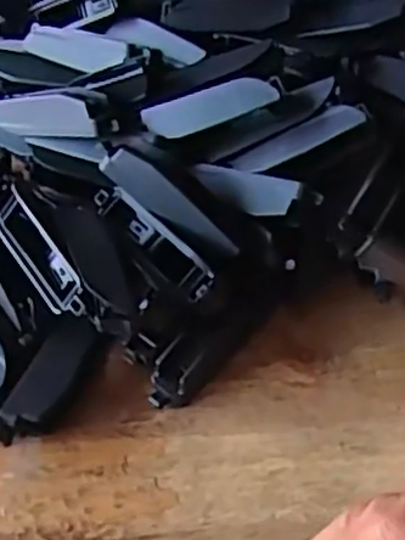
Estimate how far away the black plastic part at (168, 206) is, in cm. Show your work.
Endpoints: (117, 150), (235, 256)
Physical span ≈ 6.6 cm
Span in pixels = √((235 − 117)² + (256 − 150)²) = 159 px
Focal length ≈ 720 px
Distance = focal length × physical span ÷ span in pixels = 720 × 6.6 ÷ 159 = 29.9 cm
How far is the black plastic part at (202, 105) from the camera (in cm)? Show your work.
Endpoints: (147, 129), (275, 87)
Physical span ≈ 5.9 cm
Span in pixels = √((275 − 147)² + (129 − 87)²) = 135 px
Distance = focal length × physical span ÷ span in pixels = 720 × 5.9 ÷ 135 = 31.5 cm
